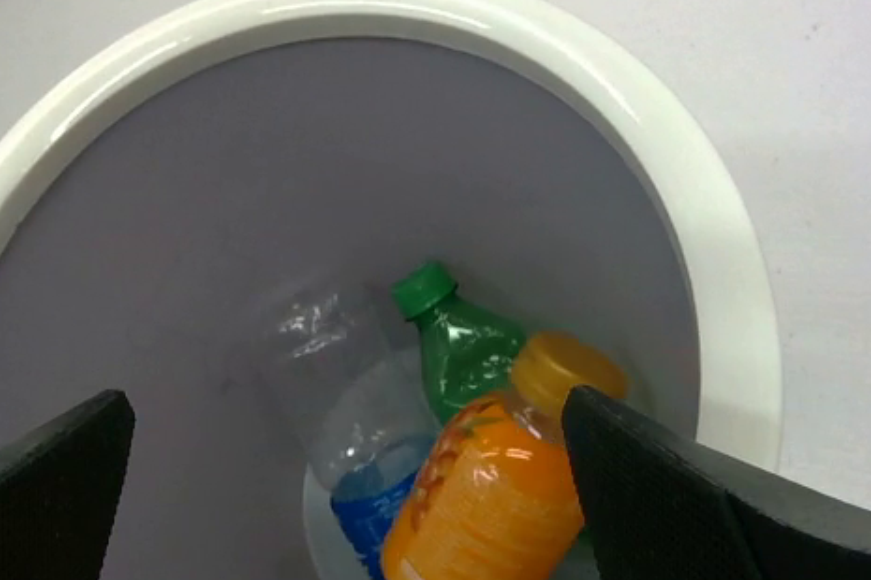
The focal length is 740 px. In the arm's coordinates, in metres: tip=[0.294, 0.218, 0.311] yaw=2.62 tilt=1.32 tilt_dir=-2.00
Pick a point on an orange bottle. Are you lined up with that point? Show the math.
Orange bottle: pixel (516, 470)
Where the gripper would land if it went straight down: (543, 550)
Offset right in the image ≈ 0.014 m (as if seen from straight overhead; perspective puts the point's pixel left of the landing spot)
Offset up in the image ≈ 0.009 m
Image right, in the arm's axes = (cos(yaw), sin(yaw)) = (cos(2.62), sin(2.62)) = (-0.867, 0.498)
Image up, in the arm's axes = (-sin(yaw), cos(yaw)) = (-0.498, -0.867)
Move = offset right × image right + offset up × image up = 0.014 × (-0.867, 0.498) + 0.009 × (-0.498, -0.867) = (-0.017, -0.001) m
Target = tip + move = (0.294, 0.218) + (-0.017, -0.001) = (0.277, 0.217) m
Length of the move = √((-0.017)² + (-0.001)²) = 0.017 m
Lined up (within 0.02 m)? 0.017 < 0.02, so yes
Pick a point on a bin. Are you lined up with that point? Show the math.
Bin: pixel (362, 124)
Where the gripper would land if it went straight down: (543, 550)
Offset right in the image ≈ -0.023 m
Offset up in the image ≈ 0.128 m
Image right, in the arm's axes = (cos(yaw), sin(yaw)) = (cos(2.62), sin(2.62)) = (-0.867, 0.498)
Image up, in the arm's axes = (-sin(yaw), cos(yaw)) = (-0.498, -0.867)
Move = offset right × image right + offset up × image up = -0.023 × (-0.867, 0.498) + 0.128 × (-0.498, -0.867) = (-0.044, -0.122) m
Target = tip + move = (0.294, 0.218) + (-0.044, -0.122) = (0.250, 0.096) m
Length of the move = √((-0.044)² + (-0.122)²) = 0.130 m
Lined up (within 0.02 m)? 0.130 ≥ 0.02, so no
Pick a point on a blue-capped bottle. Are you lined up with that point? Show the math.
Blue-capped bottle: pixel (362, 423)
Where the gripper would land if it went straight down: (543, 550)
Offset right in the image ≈ -0.067 m
Offset up in the image ≈ 0.051 m
Image right, in the arm's axes = (cos(yaw), sin(yaw)) = (cos(2.62), sin(2.62)) = (-0.867, 0.498)
Image up, in the arm's axes = (-sin(yaw), cos(yaw)) = (-0.498, -0.867)
Move = offset right × image right + offset up × image up = -0.067 × (-0.867, 0.498) + 0.051 × (-0.498, -0.867) = (0.033, -0.078) m
Target = tip + move = (0.294, 0.218) + (0.033, -0.078) = (0.327, 0.140) m
Length of the move = √(0.033² + (-0.078)²) = 0.085 m
Lined up (within 0.02 m)? 0.085 ≥ 0.02, so no
